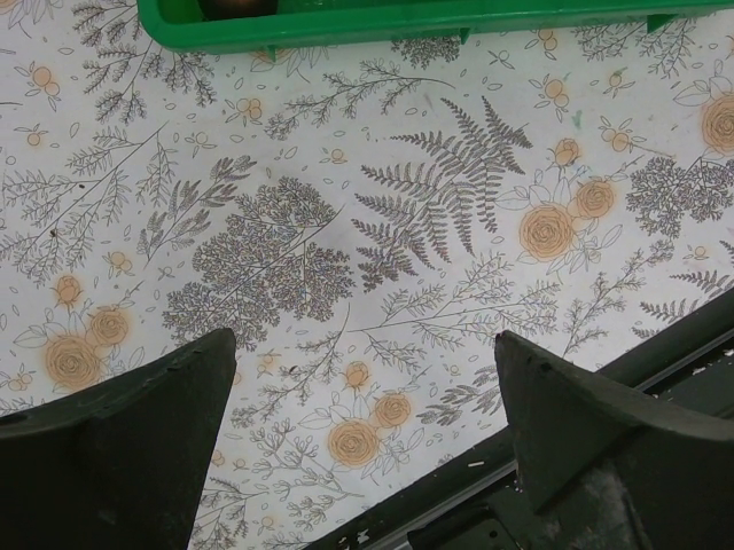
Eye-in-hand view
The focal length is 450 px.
Check whether the green tray at pixel (304,23) lies right of the TCP.
Answer:
no
Ignoring left-right and up-down, how far ahead of the fingers along the gripper's pointing direction is the green tray at pixel (304,23), in mm? Leave out the unit.
Answer:
180
